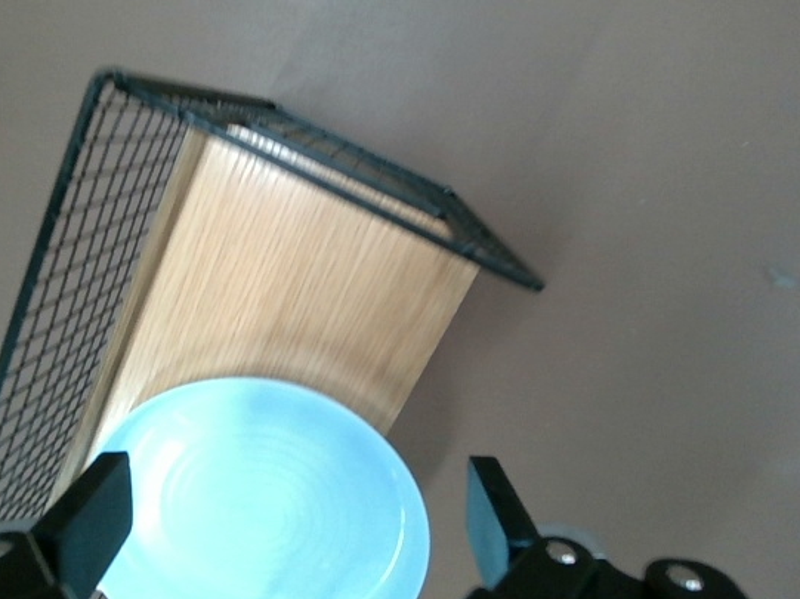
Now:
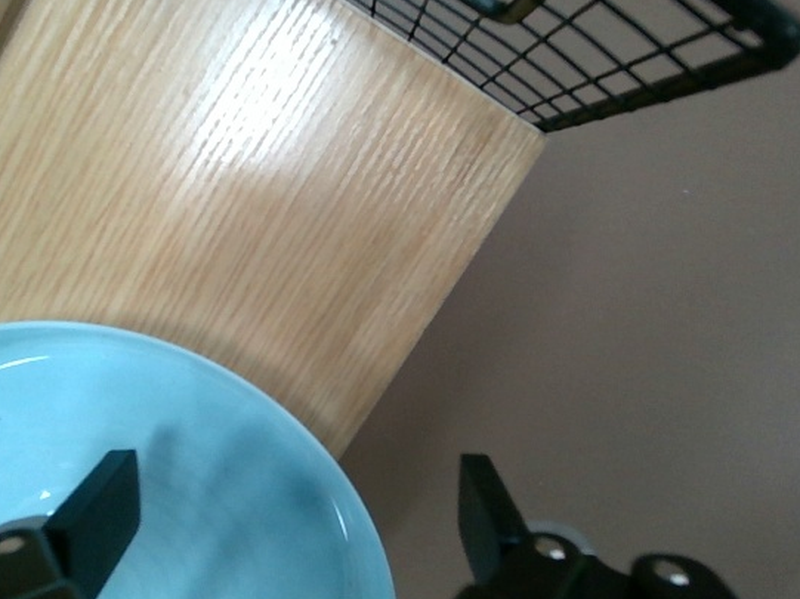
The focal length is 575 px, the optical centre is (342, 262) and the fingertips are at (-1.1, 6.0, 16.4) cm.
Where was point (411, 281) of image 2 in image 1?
[418, 333]
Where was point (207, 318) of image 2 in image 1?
[304, 361]
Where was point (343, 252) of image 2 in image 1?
[376, 321]
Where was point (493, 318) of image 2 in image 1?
[496, 309]
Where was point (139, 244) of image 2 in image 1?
[261, 325]
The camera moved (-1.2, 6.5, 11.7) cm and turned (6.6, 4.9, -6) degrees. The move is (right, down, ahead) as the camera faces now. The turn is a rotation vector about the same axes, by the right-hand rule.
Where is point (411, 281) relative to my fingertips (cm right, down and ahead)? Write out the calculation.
In image 1: (418, 333)
Lens distortion: small
With the camera's turn undone = (418, 333) rotated by (-6.6, -4.9, 6) degrees = (358, 406)
Disparity in y = 406 - 281 = 125 px
Pixels from centre = 406 - 262 = 144 px
Depth = (focal length × move down - pixels from centre × move ahead) / disparity = (575 × 6.5 - 144 × 11.7) / 125 = (3737.5 - 1684.8) / 125 = 2052.7 / 125 = 16.4 cm
Right of the camera = (x - centre x) × depth / focal length = (411 - 342) × 16.4 / 575 = 2.0 cm
Down from the camera = (y - centre y) × depth / focal length = (281 - 262) × 16.4 / 575 = 0.5 cm
From the fingertips = (right, down, depth) - fingertips = (2.0, 0.5, 16.4) - (-1.1, 6.0, 16.4) = (3.1, -5.5, 0.0) cm
Between the fingers? no
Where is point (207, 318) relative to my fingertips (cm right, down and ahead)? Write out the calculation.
In image 1: (304, 361)
Lens distortion: small
With the camera's turn undone = (304, 361) rotated by (-6.6, -4.9, 6) degrees = (238, 425)
Disparity in y = 425 - 318 = 107 px
Pixels from centre = 425 - 262 = 163 px
Depth = (focal length × move down - pixels from centre × move ahead) / disparity = (575 × 6.5 - 163 × 11.7) / 107 = (3737.5 - 1907.1) / 107 = 1830.4 / 107 = 17.1 cm
Right of the camera = (x - centre x) × depth / focal length = (207 - 342) × 17.1 / 575 = -4.0 cm
Down from the camera = (y - centre y) × depth / focal length = (318 - 262) × 17.1 / 575 = 1.7 cm
From the fingertips = (right, down, depth) - fingertips = (-4.0, 1.7, 17.1) - (-1.1, 6.0, 16.4) = (-2.9, -4.3, 0.7) cm
Between the fingers? no
